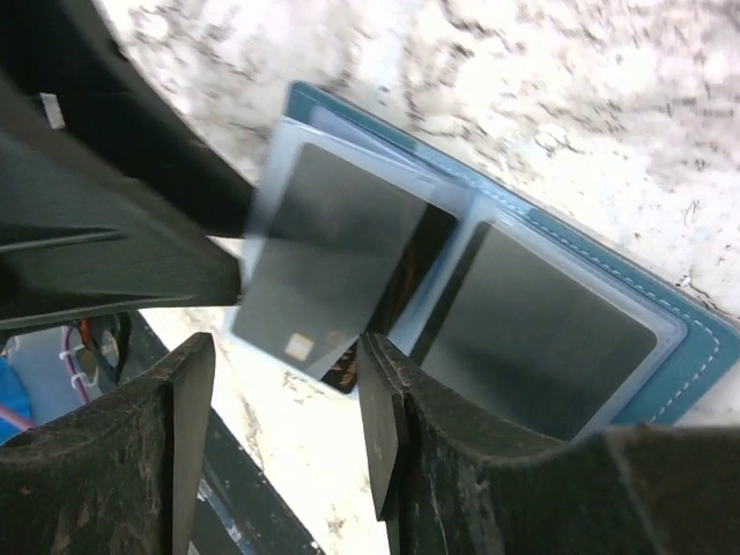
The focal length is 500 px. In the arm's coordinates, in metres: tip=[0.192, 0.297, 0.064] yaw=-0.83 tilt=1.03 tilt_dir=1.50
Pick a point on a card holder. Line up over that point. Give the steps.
Card holder: pixel (696, 352)
Where the gripper would land: (369, 319)
Error right in the picture ≈ 0.090 m
Error up in the picture ≈ 0.010 m, after correcting for the viewing angle (in raw pixels, the point is below the landing spot)
Picture right, in the arm's axes = (cos(yaw), sin(yaw)) = (cos(-0.83), sin(-0.83)) = (0.675, -0.738)
Picture up, in the arm's axes = (-sin(yaw), cos(yaw)) = (0.738, 0.675)
Move = error right * picture right + error up * picture up = 0.090 * (0.675, -0.738) + 0.010 * (0.738, 0.675) = (0.068, -0.060) m
Target = tip + move = (0.192, 0.297) + (0.068, -0.060) = (0.260, 0.237) m
Distance to move = sqrt(0.068^2 + (-0.060)^2) = 0.091 m
Already lined up (within 0.02 m)? 0.091 >= 0.02, so no
